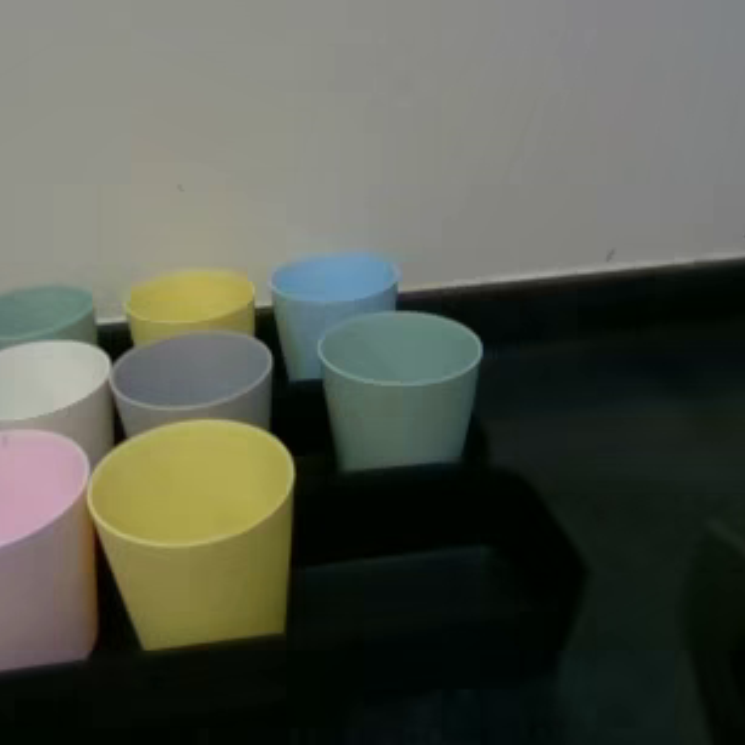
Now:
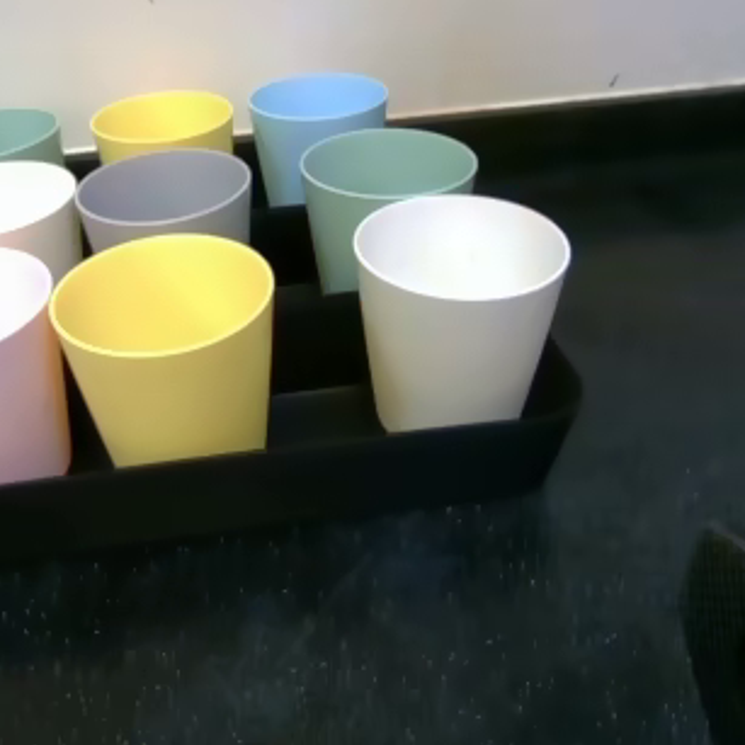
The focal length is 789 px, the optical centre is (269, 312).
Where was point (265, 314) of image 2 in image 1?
[286, 503]
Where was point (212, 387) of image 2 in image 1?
[236, 573]
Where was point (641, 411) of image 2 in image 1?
[649, 590]
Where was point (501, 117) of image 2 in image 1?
[504, 292]
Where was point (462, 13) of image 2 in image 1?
[464, 200]
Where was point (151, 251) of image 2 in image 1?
[181, 440]
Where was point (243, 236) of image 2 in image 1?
[265, 419]
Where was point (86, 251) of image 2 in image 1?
[117, 429]
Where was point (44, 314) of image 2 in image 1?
[82, 500]
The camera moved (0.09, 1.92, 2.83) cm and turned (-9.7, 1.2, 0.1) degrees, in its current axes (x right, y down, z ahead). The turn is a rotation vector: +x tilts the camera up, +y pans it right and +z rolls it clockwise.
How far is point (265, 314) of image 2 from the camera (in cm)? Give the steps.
In image 1: (286, 503)
Lens distortion: small
With the camera's turn undone = (286, 503) rotated by (9.7, -1.2, -0.1) degrees = (269, 366)
Shift in y = 366 − 314 = 52 px
Pixels from centre = 366 − 312 = 54 px
Depth = (focal length × move down − pixels from centre × move ahead) ÷ shift = (789 × 1.92 − 54 × 2.83) ÷ 52 = (1514.88 − 152.82) ÷ 52 = 1362.06 ÷ 52 = 26.2 cm
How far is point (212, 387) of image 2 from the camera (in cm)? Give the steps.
In image 1: (236, 573)
Lens distortion: small
With the camera's turn undone = (236, 573) rotated by (9.7, -1.2, -0.1) degrees = (221, 432)
Shift in y = 432 − 387 = 45 px
Pixels from centre = 432 − 312 = 120 px
Depth = (focal length × move down − pixels from centre × move ahead) ÷ shift = (789 × 1.92 − 120 × 2.83) ÷ 45 = (1514.88 − 339.6) ÷ 45 = 1175.28 ÷ 45 = 26.1 cm
